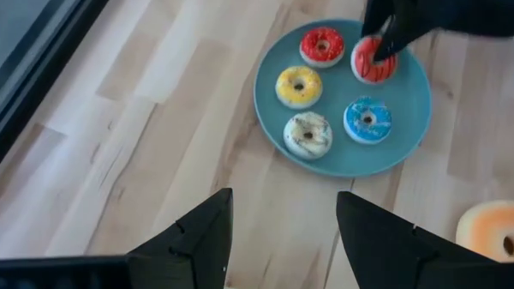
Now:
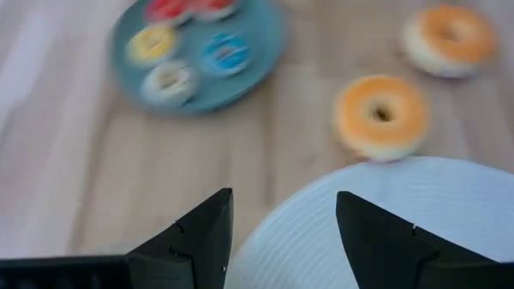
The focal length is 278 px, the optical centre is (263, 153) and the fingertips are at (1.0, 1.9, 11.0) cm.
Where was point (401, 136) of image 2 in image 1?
out of view
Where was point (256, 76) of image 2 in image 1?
[390, 161]
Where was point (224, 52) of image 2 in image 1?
[365, 119]
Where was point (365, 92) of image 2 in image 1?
[505, 220]
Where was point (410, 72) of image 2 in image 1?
out of view
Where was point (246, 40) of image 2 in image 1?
[390, 116]
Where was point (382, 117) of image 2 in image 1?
[509, 250]
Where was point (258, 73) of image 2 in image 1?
[392, 157]
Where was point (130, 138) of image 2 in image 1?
[254, 177]
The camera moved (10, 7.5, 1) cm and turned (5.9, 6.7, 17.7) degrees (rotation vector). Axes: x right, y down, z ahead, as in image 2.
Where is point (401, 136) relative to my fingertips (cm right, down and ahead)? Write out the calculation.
Same point in image 1: out of view, so can't triangulate
Estimated depth: about 22.5 cm
Right of the camera = (x - centre x) * depth / focal length = (401 - 263) * 22.5 / 278 = 11.2 cm
Down from the camera = (y - centre y) * depth / focal length = (136 - 153) * 22.5 / 278 = -1.4 cm
Offset = (right, down, depth) - fingertips = (11.2, -1.4, 22.5) - (1.0, 1.9, 11.0) = (10.2, -3.3, 11.5) cm
Between the fingers? no
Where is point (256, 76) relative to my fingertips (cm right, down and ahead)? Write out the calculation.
Same point in image 1: (390, 161)
Lens distortion: small
Without the rotation = (390, 161) rotated by (-5.9, -6.7, -17.7) degrees = (354, 156)
Parallax in x = 354 - 256 = 98 px
Pixels from centre = 354 - 263 = 91 px
Depth = (focal length * move right - pixels from centre * move ahead) / parallax = (278 * 10 - 91 * 1) / 98 = (2780 - 91) / 98 = 2689 / 98 = 27.4 cm
Right of the camera = (x - centre x) * depth / focal length = (256 - 263) * 27.4 / 278 = -0.7 cm
Down from the camera = (y - centre y) * depth / focal length = (76 - 153) * 27.4 / 278 = -7.6 cm
Offset = (right, down, depth) - fingertips = (-0.7, -7.6, 27.4) - (1.0, 1.9, 11.0) = (-1.7, -9.5, 16.4) cm
Between the fingers? no
